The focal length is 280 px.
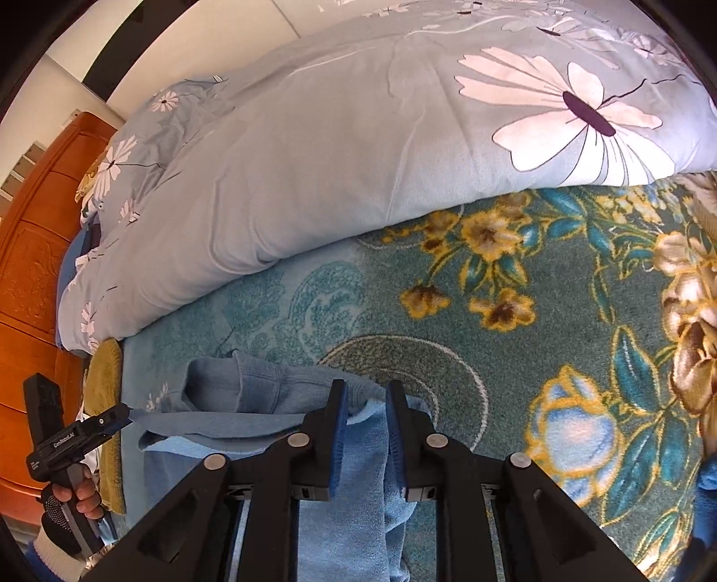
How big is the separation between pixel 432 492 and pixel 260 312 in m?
0.221

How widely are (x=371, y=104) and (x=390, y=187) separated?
3.14 inches

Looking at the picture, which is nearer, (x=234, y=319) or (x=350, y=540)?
(x=350, y=540)

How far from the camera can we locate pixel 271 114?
230 mm

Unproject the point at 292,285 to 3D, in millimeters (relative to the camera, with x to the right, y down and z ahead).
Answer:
(-63, -25, 237)

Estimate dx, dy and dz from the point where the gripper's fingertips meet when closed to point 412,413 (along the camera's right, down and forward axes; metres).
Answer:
(0.017, 0.000, -0.035)

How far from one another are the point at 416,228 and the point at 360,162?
0.067m

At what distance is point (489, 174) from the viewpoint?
151 millimetres

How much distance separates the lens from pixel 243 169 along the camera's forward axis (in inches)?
8.76

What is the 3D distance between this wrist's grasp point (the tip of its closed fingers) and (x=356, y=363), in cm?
6.1

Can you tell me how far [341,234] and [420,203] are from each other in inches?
2.62

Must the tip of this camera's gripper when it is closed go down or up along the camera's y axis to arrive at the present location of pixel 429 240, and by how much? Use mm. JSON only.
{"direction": "up", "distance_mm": 92}

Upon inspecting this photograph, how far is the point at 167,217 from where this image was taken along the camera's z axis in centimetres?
27.2

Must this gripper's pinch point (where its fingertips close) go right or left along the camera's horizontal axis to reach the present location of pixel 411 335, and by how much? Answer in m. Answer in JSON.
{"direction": "right", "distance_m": 0.030}

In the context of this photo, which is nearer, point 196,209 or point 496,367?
point 496,367

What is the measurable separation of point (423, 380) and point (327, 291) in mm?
104

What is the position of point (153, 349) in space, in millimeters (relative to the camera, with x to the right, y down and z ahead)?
(-320, 54, 328)

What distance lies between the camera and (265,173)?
211mm

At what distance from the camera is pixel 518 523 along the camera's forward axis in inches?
1.79

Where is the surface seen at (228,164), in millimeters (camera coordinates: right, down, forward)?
(-143, -158, 234)

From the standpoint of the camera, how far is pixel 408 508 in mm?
130

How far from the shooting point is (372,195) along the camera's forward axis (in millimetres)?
182

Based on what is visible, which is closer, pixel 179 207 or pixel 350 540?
pixel 350 540

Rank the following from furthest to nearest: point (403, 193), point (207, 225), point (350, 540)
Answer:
point (207, 225) → point (403, 193) → point (350, 540)

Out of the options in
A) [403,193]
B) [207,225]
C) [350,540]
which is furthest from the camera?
[207,225]

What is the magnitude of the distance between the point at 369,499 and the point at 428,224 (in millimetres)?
193

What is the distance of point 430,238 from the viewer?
0.644 ft
